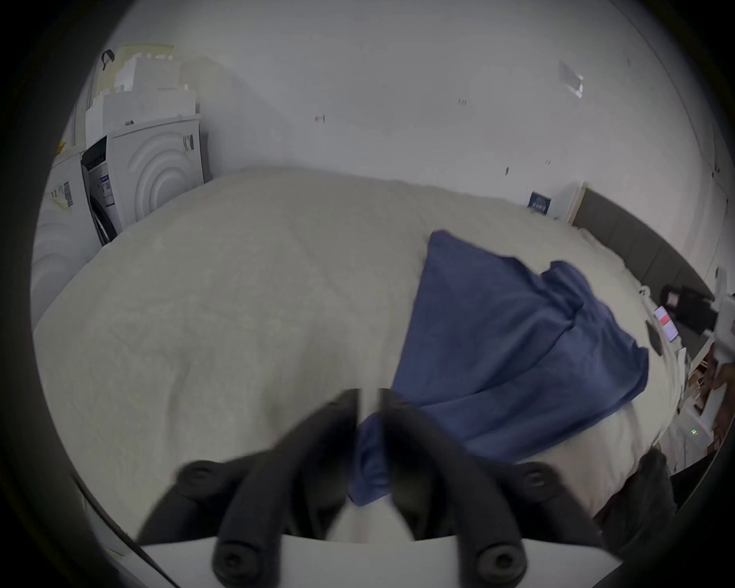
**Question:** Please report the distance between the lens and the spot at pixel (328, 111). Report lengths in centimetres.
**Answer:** 77.3

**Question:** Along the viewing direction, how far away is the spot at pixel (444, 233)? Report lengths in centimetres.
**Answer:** 43.3

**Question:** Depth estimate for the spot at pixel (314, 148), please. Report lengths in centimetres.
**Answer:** 88.6

